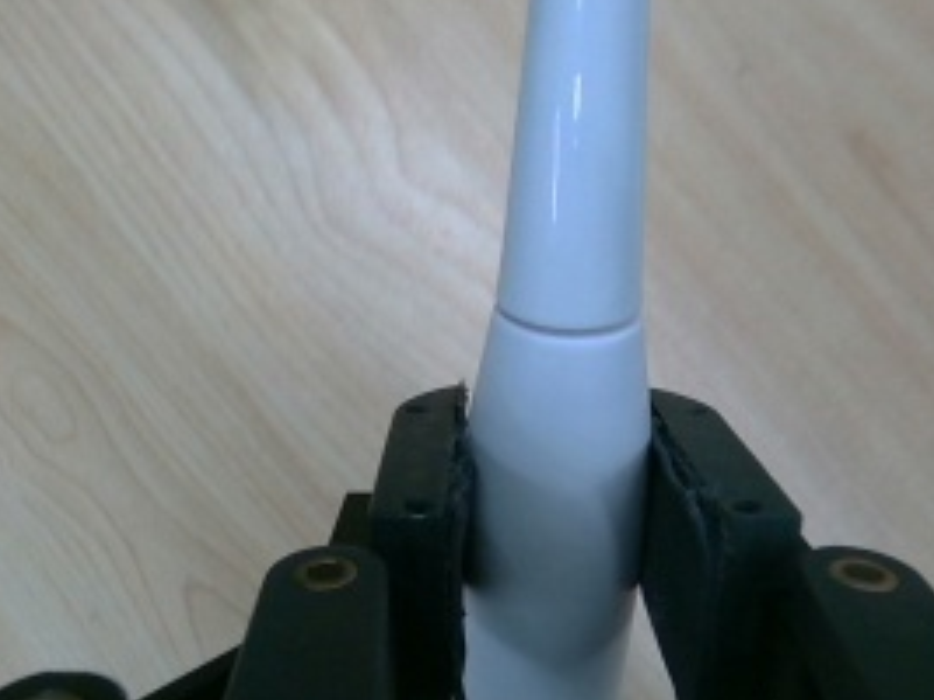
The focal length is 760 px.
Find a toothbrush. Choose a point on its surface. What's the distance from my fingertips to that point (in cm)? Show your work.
Where the fingertips would meet: at (544, 460), depth: about 11.2 cm
Toothbrush: at (561, 407), depth: about 8.5 cm
Forward = object depth - fingertip depth = 8.5 - 11.2 = -2.7 cm
Right of the fingertips: about 0.0 cm
Down from the fingertips: about -0.8 cm
Straight-line distance = sqrt(forward^2 + right^2 + down^2) = sqrt((-2.7)^2 + 0.0^2 + (-0.8)^2) = 2.8 cm
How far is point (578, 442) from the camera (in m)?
0.09
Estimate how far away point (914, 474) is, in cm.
20.5
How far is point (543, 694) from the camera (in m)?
0.10
